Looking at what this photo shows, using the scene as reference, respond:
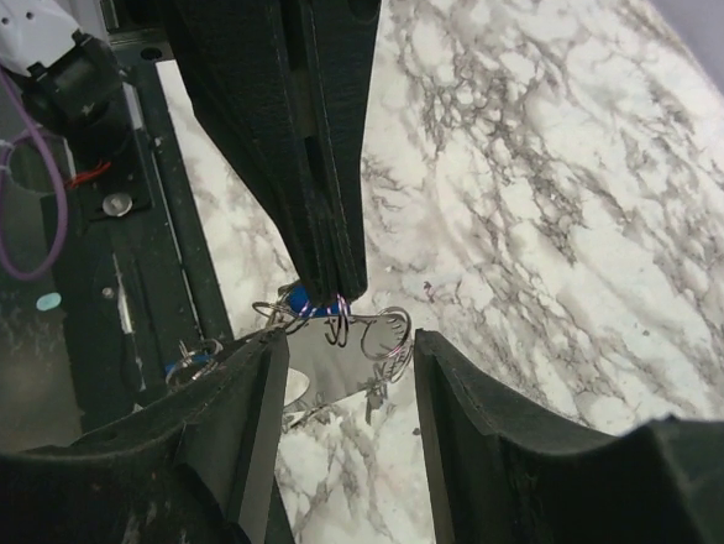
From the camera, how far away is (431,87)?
62.4 centimetres

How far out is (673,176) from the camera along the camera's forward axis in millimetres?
599

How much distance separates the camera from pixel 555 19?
2.249 ft

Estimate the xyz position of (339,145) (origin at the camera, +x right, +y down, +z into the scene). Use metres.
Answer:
(-0.006, -0.031, 0.117)

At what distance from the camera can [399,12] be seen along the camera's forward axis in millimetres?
669

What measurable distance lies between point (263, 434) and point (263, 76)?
0.264ft

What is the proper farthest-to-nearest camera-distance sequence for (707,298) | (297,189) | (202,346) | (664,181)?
(664,181) → (707,298) → (202,346) → (297,189)

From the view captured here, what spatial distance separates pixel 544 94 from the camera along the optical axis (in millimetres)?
633

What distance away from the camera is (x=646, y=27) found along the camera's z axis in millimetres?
692

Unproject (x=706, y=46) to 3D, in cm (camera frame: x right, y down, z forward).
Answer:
(48.0, -31.4, 66.4)

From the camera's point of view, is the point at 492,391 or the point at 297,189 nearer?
the point at 492,391

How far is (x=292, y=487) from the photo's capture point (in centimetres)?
44.3

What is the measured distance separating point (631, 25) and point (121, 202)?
73.0 centimetres

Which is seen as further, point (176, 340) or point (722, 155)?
point (722, 155)

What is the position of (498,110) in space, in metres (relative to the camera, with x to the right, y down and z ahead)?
(0.175, -0.206, 0.617)

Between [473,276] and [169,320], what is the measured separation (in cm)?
32.3

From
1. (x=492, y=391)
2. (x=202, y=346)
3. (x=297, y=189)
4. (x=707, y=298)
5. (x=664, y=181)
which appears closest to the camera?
(x=492, y=391)

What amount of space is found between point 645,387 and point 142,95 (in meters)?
0.665

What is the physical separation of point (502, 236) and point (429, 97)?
0.208 meters

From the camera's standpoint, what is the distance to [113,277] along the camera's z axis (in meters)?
0.504

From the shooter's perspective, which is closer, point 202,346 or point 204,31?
point 204,31

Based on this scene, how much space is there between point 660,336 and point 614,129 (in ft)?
0.902

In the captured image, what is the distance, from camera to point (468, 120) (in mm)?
608
